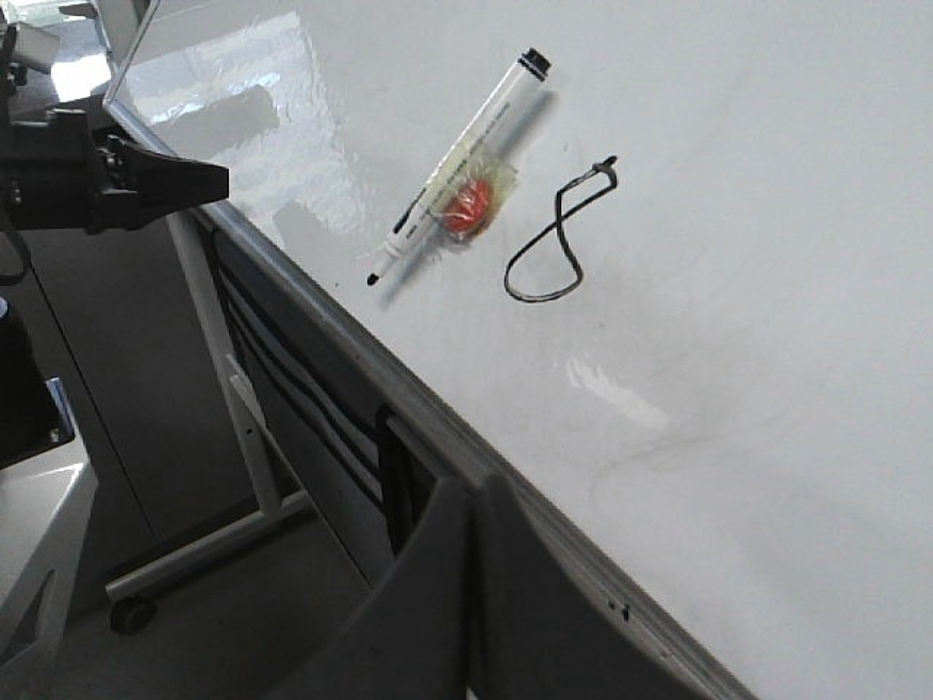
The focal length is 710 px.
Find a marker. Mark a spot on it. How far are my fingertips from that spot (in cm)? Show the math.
Where the fingertips would meet: at (476, 528), depth: about 11.7 cm
Marker: at (503, 110), depth: about 35.7 cm
Ahead = object depth - fingertip depth = 35.7 - 11.7 = 24.0 cm
Right of the fingertips: about 1.5 cm
Down from the fingertips: about -14.4 cm
Straight-line distance = sqrt(ahead^2 + right^2 + down^2) = sqrt(24.0^2 + 1.5^2 + (-14.4)^2) = 28.0 cm
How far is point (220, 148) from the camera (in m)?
0.59
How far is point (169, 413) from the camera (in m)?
1.17
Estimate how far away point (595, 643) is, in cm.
6.8
